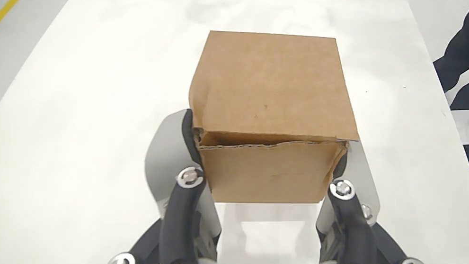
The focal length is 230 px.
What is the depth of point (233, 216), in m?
0.222
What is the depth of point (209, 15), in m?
0.356
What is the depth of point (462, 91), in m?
0.968
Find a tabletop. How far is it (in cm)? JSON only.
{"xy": [89, 69], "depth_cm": 30.5}
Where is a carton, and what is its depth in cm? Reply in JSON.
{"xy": [274, 92], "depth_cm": 11.3}
